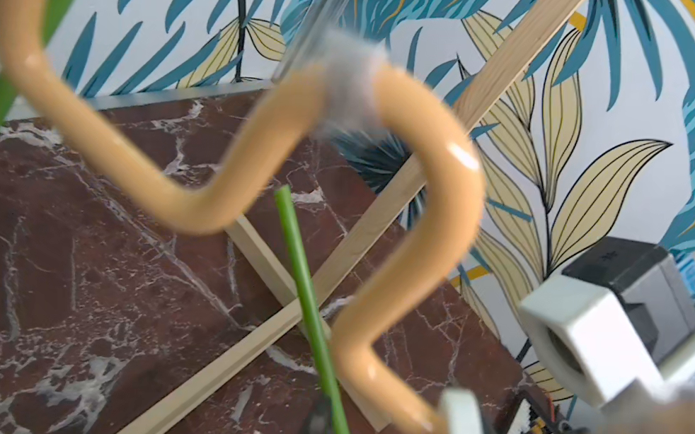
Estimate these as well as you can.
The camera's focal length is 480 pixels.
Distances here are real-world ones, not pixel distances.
how far between the spot at pixel (423, 8) and the spot at pixel (690, 73)
About 14.1 inches
Which is nearest the camera out of the spot at pixel (423, 8) and the spot at pixel (602, 116)?
The spot at pixel (602, 116)
Looking from the camera, how much further away is the spot at pixel (426, 15) than the spot at pixel (690, 73)?
About 6.6 inches
Report the depth value at the spot at pixel (629, 348).
About 5.8 inches
What is the true 3D distance from the spot at pixel (602, 116) to the spot at pixel (426, 15)?
About 11.2 inches
Give me the direct distance from the spot at pixel (262, 409) to the spot at pixel (629, 348).
About 14.6 inches
What distance separates the spot at pixel (262, 409) from the camera?
About 18.1 inches
